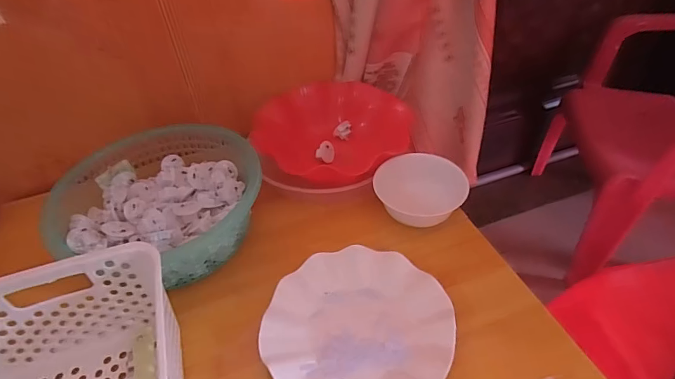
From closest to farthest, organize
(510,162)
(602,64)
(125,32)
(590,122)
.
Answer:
1. (125,32)
2. (590,122)
3. (602,64)
4. (510,162)

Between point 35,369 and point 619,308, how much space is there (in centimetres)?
62.7

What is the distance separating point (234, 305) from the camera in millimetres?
460

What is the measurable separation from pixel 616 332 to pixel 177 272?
48.7cm

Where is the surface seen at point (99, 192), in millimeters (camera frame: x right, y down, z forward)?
(-308, 4, 534)

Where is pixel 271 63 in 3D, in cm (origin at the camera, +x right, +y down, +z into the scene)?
(-10.1, -19.2, 63.1)

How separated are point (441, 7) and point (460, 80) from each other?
12.4 cm

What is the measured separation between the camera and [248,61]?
611 mm

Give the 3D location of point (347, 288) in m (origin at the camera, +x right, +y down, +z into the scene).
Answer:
(0.011, 0.109, 0.457)

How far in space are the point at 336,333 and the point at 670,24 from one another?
3.612 ft

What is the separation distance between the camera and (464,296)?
47.5 cm

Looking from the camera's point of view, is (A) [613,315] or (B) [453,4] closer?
(A) [613,315]

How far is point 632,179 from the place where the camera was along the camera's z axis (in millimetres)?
826

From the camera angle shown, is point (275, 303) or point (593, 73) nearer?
point (275, 303)

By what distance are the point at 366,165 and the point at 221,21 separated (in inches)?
11.15

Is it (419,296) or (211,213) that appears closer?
(419,296)

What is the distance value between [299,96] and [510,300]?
42.9cm

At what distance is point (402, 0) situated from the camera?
0.564m

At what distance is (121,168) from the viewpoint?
56.0 centimetres

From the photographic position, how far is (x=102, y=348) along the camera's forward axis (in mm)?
423

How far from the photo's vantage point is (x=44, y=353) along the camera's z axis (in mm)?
416

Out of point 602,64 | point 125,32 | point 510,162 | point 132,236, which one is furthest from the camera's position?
point 510,162

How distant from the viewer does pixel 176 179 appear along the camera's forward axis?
0.529m
